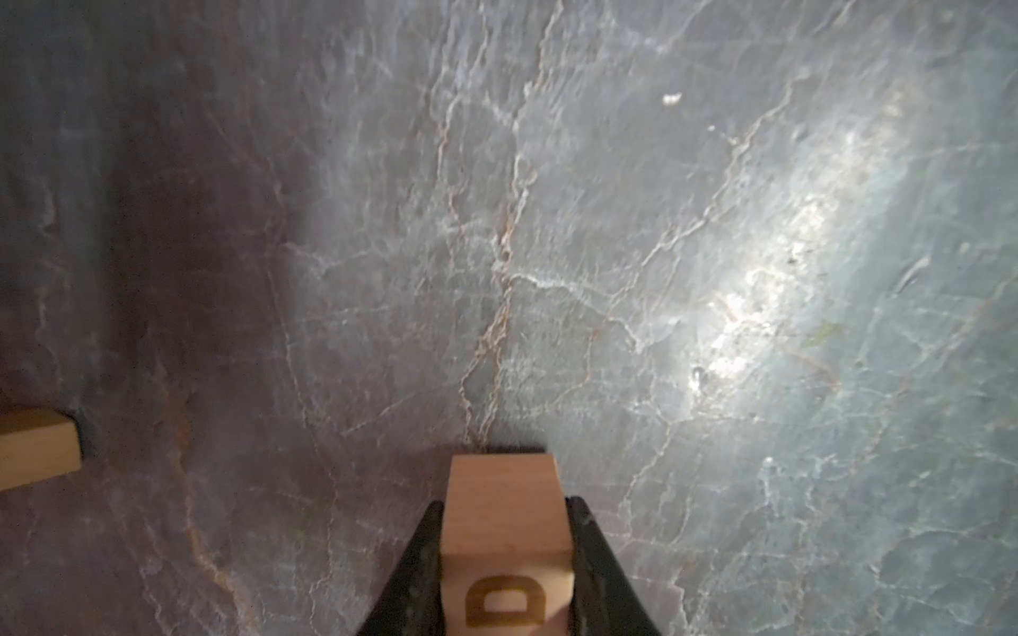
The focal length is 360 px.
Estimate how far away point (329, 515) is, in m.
0.124
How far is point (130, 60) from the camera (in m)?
0.088
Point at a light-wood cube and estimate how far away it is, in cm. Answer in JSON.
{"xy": [507, 537], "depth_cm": 7.9}
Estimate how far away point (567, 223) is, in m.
0.090
